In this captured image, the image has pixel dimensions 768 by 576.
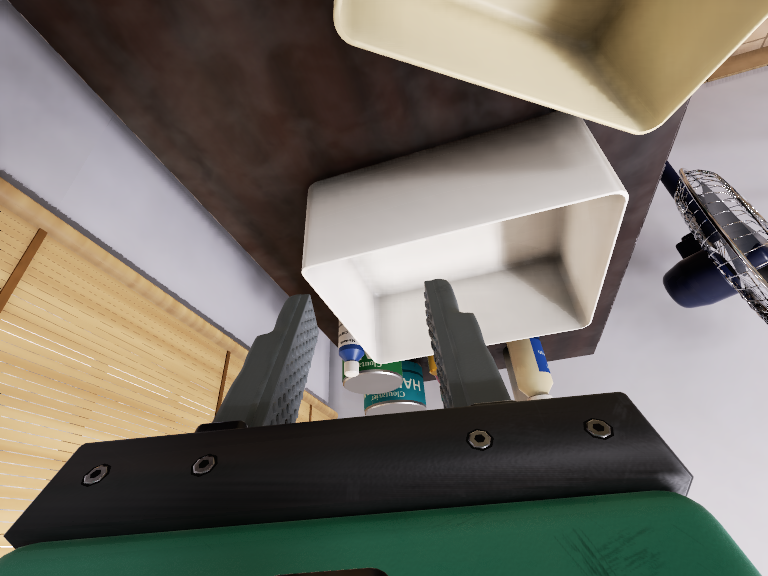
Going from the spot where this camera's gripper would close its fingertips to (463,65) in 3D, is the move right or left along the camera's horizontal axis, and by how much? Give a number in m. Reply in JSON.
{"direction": "right", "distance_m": 0.049}

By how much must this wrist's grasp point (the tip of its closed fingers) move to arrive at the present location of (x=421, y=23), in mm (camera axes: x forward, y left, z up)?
(57, -28, 160)

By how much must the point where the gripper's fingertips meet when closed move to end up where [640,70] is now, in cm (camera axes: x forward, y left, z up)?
(8.2, -17.1, 14.8)

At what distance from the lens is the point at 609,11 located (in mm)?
273

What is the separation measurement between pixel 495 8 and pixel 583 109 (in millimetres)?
108

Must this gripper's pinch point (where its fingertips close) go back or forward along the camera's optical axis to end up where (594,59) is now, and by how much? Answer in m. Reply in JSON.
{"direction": "forward", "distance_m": 0.117}

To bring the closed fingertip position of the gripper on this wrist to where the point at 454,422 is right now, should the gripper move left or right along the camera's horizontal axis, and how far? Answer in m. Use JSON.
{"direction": "right", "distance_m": 0.019}

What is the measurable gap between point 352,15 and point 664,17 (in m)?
0.193

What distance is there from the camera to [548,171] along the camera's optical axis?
0.300 meters

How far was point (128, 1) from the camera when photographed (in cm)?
25.5

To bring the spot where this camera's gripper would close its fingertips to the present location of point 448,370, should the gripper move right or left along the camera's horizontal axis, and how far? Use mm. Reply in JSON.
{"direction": "right", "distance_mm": 24}

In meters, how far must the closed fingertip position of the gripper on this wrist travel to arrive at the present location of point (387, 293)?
0.386

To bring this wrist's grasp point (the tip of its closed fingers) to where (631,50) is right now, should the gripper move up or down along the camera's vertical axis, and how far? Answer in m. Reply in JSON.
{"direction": "up", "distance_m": 0.166}

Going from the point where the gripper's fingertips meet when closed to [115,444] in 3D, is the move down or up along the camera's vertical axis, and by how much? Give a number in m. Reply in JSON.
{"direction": "down", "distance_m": 0.024}

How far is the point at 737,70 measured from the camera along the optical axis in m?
1.334

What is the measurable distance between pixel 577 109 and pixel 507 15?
4.15 inches

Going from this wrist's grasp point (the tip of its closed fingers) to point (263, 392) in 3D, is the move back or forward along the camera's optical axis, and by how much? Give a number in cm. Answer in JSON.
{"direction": "back", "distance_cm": 5.7}

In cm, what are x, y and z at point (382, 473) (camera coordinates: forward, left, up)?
(6.5, 0.0, -3.1)

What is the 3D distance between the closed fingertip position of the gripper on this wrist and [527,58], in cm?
19.8

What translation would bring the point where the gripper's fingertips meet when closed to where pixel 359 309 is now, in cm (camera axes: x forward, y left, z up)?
(30.4, 2.4, -1.8)
